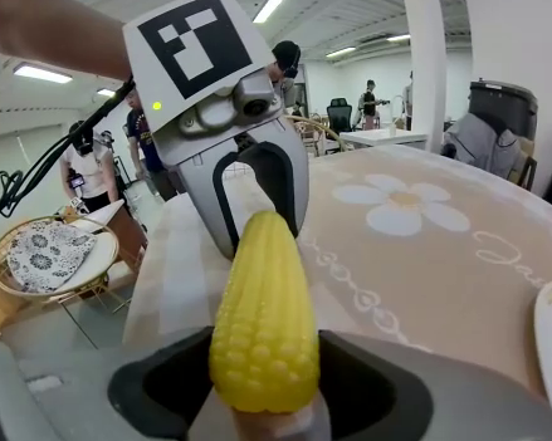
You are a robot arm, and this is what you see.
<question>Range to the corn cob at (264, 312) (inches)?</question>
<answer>3.0 in</answer>
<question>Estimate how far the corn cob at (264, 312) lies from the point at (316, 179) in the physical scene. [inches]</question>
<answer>11.1 in</answer>
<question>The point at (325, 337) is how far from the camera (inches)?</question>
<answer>3.0 in</answer>
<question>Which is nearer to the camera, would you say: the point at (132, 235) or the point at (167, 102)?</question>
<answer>the point at (167, 102)</answer>
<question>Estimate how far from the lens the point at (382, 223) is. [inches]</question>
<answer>7.7 in</answer>
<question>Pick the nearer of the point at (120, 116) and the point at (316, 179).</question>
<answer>the point at (316, 179)</answer>
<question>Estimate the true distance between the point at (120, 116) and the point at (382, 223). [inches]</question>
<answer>255.9 in</answer>
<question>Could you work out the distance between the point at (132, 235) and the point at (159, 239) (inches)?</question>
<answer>50.9 in</answer>
